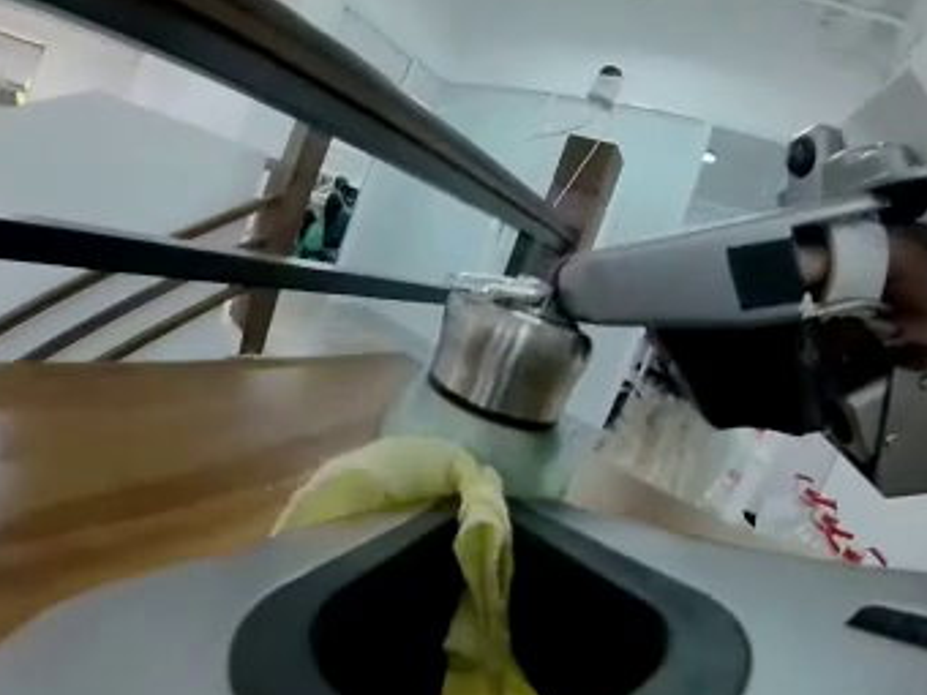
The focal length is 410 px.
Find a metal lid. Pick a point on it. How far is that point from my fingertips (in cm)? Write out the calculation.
Where the fingertips would meet: pixel (519, 483), depth ≈ 11.0 cm
Metal lid: pixel (511, 352), depth ≈ 12.6 cm
Ahead = object depth - fingertip depth = 12.6 - 11.0 = 1.6 cm
Right of the fingertips ≈ -0.2 cm
Down from the fingertips ≈ -3.5 cm
Total distance = √(ahead² + right² + down²) = √(1.6² + (-0.2)² + (-3.5)²) = 3.9 cm
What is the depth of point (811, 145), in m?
0.139
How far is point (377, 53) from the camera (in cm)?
322.8
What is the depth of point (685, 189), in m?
2.872
